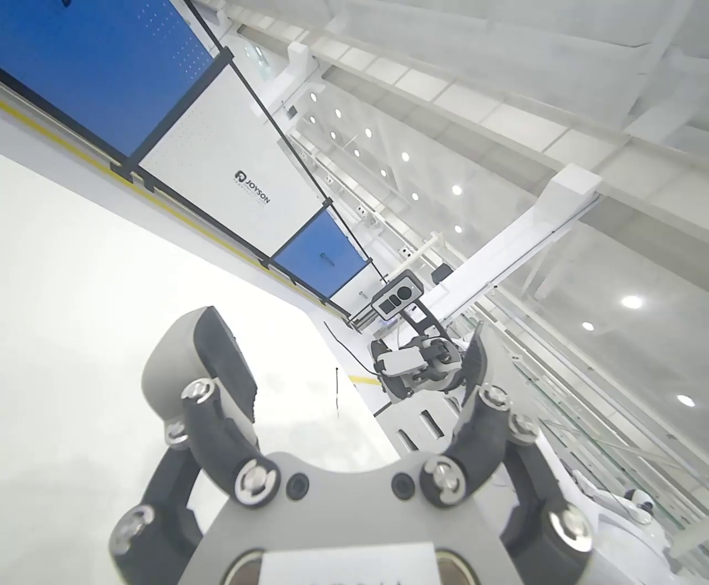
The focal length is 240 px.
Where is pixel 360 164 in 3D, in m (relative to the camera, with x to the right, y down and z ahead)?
(0.304, -2.875, 5.325)

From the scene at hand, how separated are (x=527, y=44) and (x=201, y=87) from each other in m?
3.239

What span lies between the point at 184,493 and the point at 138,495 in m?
0.162

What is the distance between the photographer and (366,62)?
12.656 ft

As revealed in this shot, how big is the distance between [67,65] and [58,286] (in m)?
1.563

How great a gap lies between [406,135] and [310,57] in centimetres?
227.2

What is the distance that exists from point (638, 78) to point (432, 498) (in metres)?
3.734

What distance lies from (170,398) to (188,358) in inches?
0.53

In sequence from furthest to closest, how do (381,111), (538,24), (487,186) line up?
1. (381,111)
2. (487,186)
3. (538,24)

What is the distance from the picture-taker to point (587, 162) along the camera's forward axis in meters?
2.476

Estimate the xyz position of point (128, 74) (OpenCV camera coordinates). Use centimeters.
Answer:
(-100.6, -102.8, 113.8)

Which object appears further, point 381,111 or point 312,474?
point 381,111

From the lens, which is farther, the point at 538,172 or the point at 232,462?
the point at 538,172

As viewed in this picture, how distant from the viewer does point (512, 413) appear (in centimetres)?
8.0

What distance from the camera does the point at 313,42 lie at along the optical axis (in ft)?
14.092

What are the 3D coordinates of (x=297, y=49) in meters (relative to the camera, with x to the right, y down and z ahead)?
(-0.851, -4.324, 4.291)

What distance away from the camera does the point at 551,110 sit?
2.686 metres

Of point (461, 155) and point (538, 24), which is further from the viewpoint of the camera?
point (461, 155)

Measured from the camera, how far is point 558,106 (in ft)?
8.621

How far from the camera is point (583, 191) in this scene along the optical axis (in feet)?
7.547

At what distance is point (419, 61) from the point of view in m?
3.480

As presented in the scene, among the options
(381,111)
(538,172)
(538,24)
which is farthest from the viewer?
(381,111)

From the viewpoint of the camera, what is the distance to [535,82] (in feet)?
8.683
